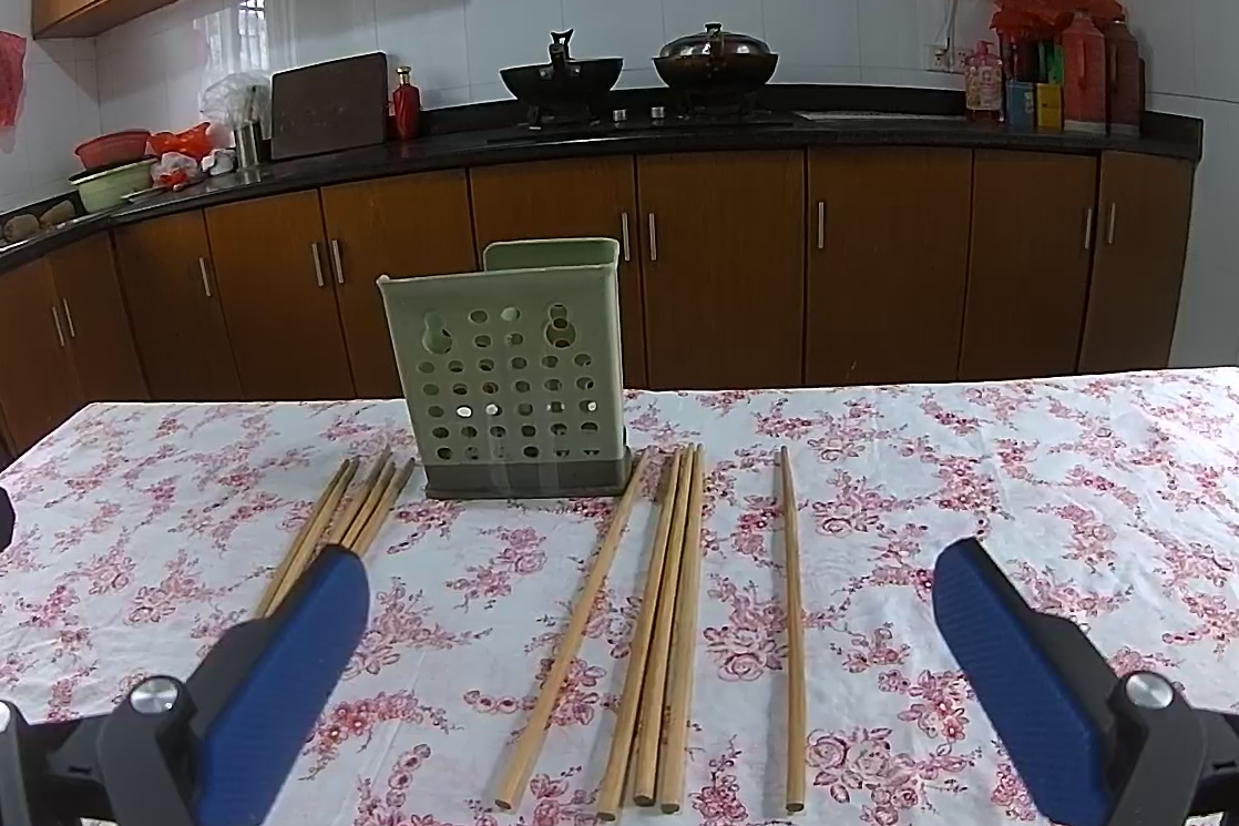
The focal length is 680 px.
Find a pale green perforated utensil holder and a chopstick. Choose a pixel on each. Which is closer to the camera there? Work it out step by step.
Pale green perforated utensil holder: at (504, 352), depth: about 36.4 cm
Chopstick: at (530, 742), depth: about 23.2 cm
Comparison: 23.2 < 36.4
Closer to the camera: chopstick
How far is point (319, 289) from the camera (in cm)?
152.2
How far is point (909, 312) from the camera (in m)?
1.55
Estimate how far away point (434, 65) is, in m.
1.84
